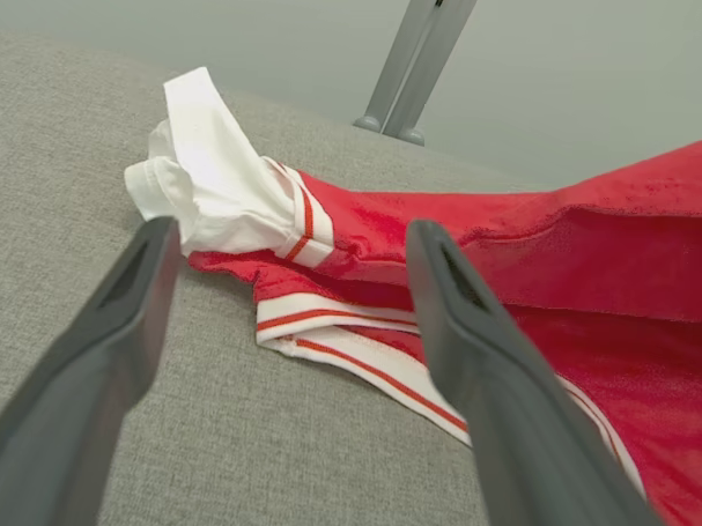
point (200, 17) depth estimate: 26.5 inches
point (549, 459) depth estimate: 2.7 inches
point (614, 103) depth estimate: 30.8 inches
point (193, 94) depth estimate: 9.9 inches
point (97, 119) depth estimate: 12.7 inches
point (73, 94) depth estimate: 13.4 inches
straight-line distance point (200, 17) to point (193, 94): 19.4 inches
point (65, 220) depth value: 9.9 inches
